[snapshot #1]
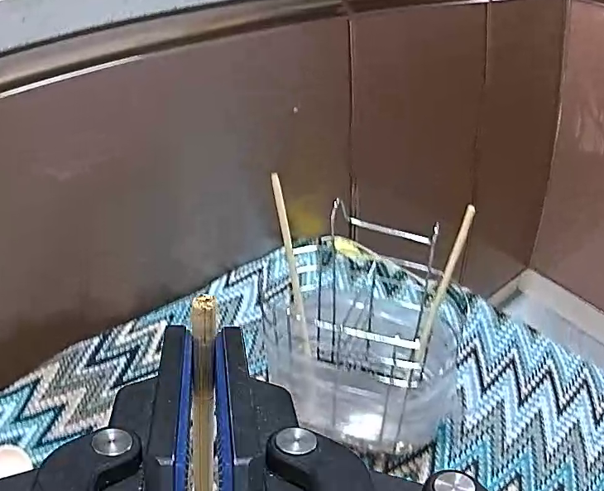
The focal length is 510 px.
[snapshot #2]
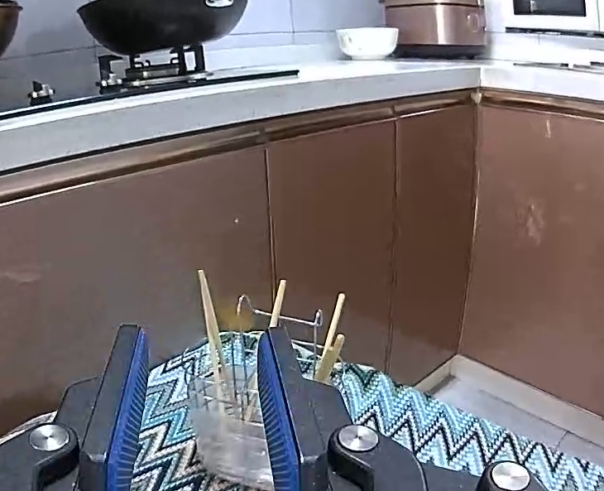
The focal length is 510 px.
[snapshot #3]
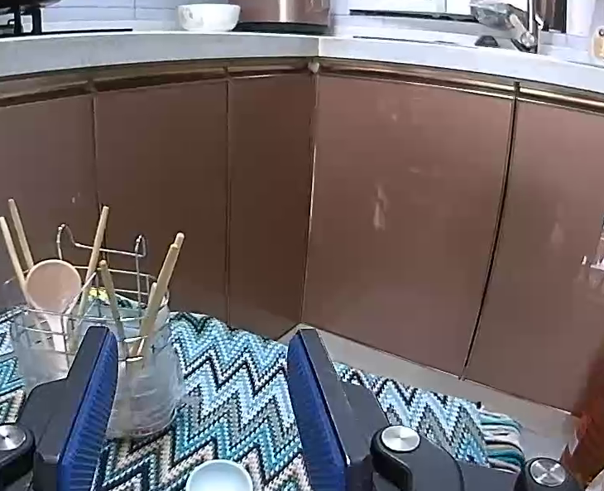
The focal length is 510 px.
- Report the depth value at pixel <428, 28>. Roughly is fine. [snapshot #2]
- 53 in
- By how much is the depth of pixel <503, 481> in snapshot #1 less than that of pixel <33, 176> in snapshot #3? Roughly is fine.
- 9 in
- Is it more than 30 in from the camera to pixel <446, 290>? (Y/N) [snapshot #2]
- Y
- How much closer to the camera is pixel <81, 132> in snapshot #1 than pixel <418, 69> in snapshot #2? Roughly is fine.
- 19 in
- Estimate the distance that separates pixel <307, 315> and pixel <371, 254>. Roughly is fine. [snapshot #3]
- 11 in
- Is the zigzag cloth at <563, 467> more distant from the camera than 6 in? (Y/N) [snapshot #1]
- Y
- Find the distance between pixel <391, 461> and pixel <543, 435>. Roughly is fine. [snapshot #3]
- 46 in
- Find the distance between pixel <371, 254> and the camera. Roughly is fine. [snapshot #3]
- 46 in
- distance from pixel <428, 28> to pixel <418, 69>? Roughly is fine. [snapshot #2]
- 23 in
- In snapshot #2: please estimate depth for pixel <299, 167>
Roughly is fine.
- 29 in
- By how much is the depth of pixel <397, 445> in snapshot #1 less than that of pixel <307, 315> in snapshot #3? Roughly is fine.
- 38 in
